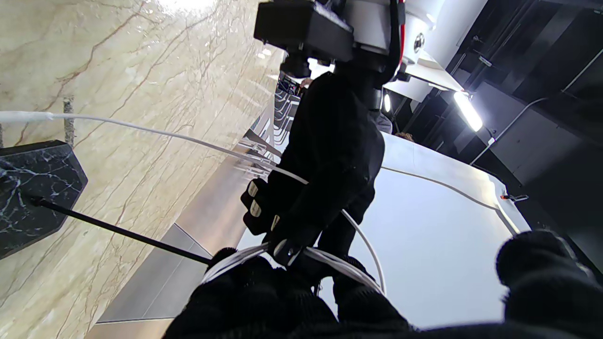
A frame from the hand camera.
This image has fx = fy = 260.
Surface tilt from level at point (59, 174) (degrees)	2
